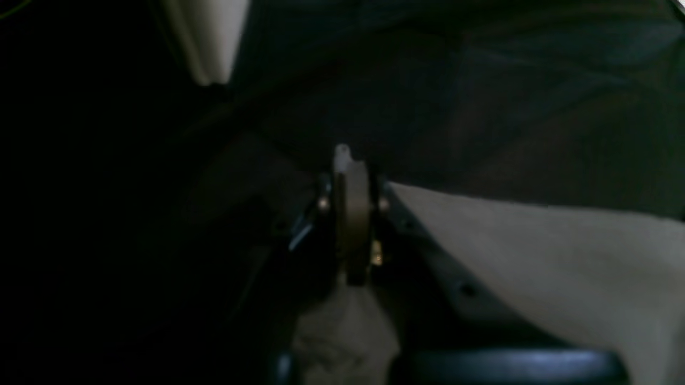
* **depth gap the spot at x=617, y=83 vs the spot at x=250, y=21:** 0.063m
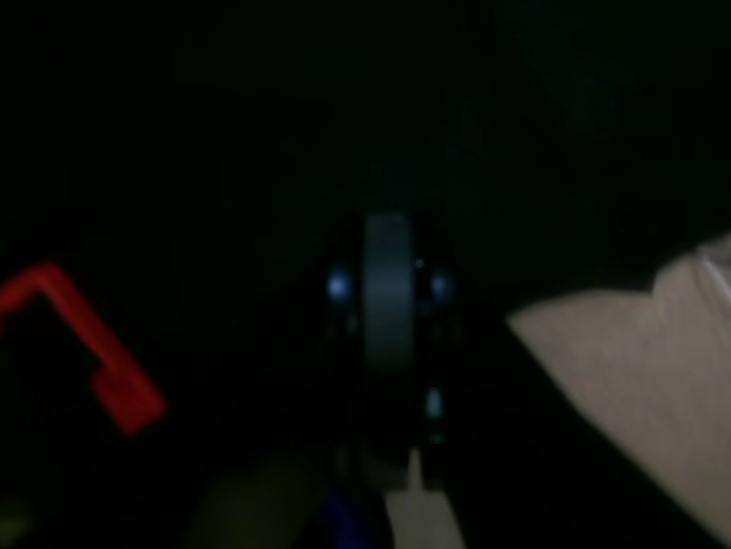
* **depth gap the spot at x=25, y=299 vs the spot at x=433, y=207:** 0.024m
